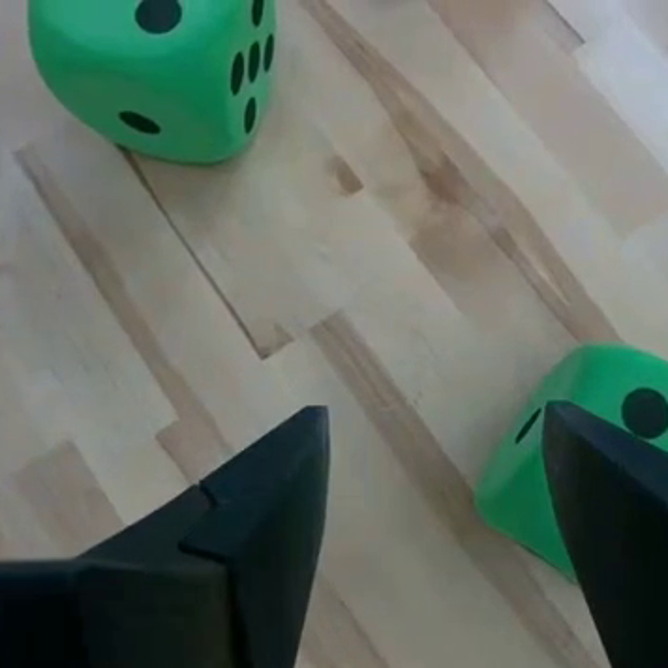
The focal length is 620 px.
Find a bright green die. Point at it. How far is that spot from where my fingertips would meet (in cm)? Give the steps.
Where the fingertips would meet: pixel (450, 439), depth: about 10.9 cm
Bright green die: pixel (154, 66), depth: about 22.6 cm
Ahead = object depth - fingertip depth = 22.6 - 10.9 = 11.7 cm
Right of the fingertips: about -9.8 cm
Down from the fingertips: about -11.8 cm
Total distance = sqrt(ahead^2 + right^2 + down^2) = sqrt(11.7^2 + (-9.8)^2 + (-11.8)^2) = 19.3 cm
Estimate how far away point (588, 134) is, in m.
0.313
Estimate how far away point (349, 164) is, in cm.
30.3
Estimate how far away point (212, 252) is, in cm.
28.9
